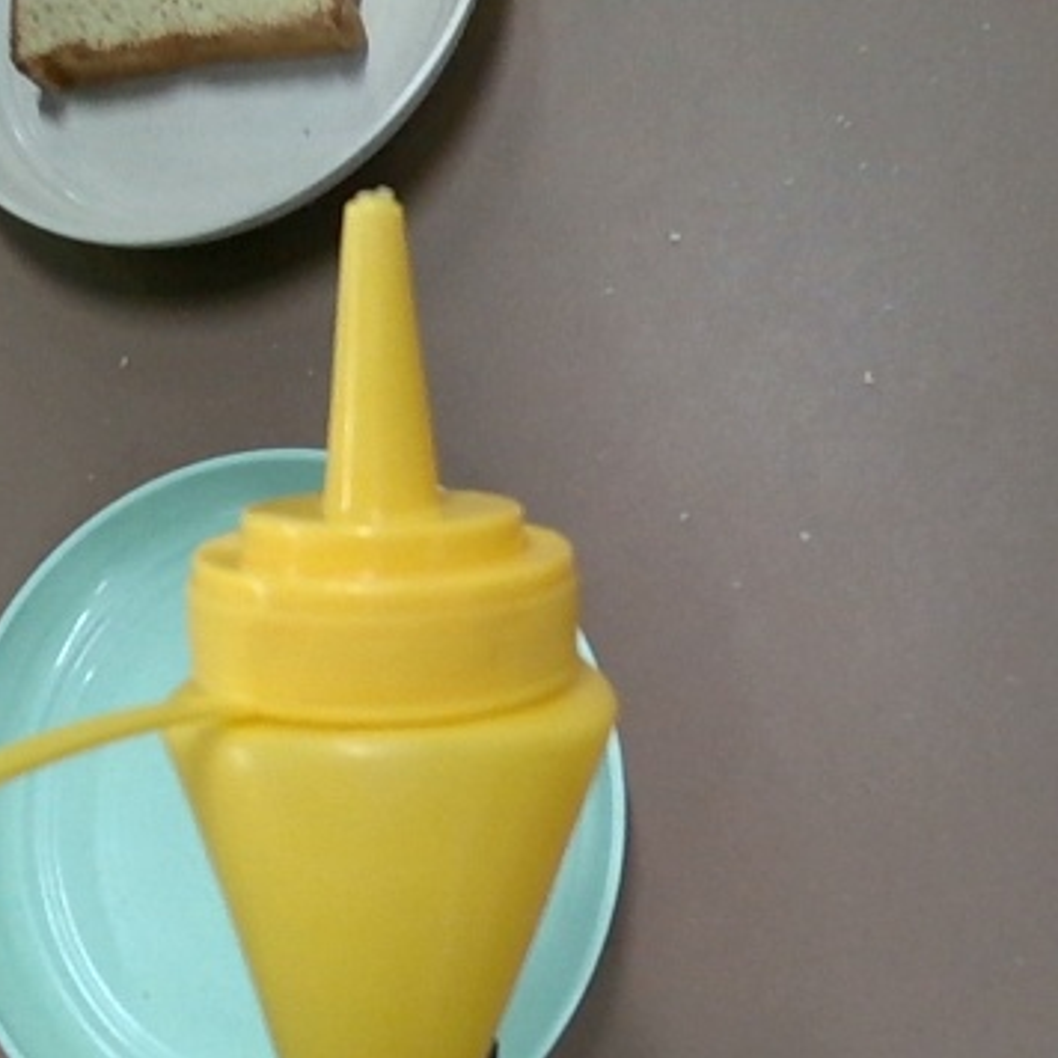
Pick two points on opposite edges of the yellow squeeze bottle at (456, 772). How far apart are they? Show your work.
True size: about 4.3 cm
Opposite edges: (205, 843), (609, 730)
Apparent size = sqrt((609 - 205)^2 + (843 - 730)^2) = 420 px
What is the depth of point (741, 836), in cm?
30.2
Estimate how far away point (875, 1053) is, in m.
0.287
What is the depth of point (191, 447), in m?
0.356
